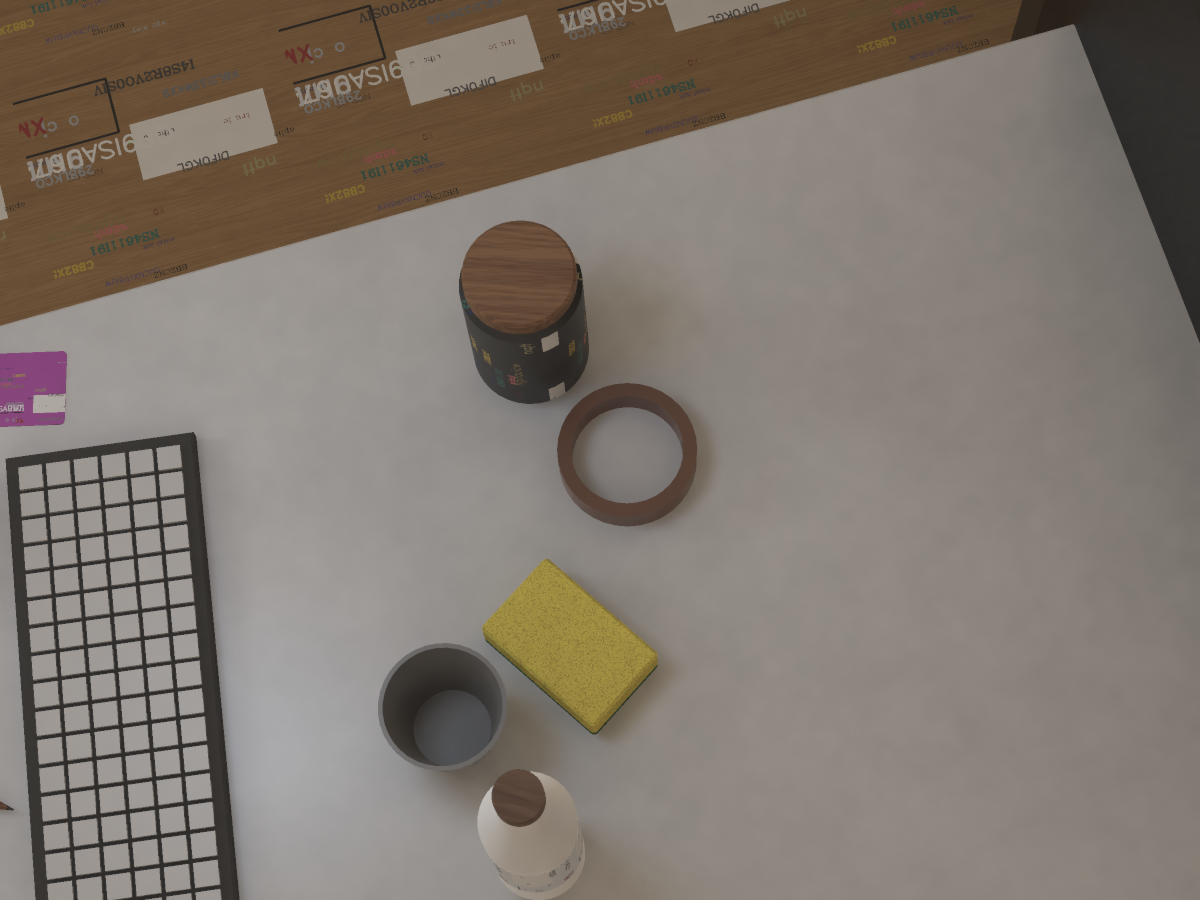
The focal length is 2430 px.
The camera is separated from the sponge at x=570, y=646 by 1.59 metres.
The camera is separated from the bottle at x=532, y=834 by 1.41 metres.
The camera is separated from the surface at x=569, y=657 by 1.59 metres.
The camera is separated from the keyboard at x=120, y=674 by 1.61 metres.
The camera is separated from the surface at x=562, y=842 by 1.44 metres.
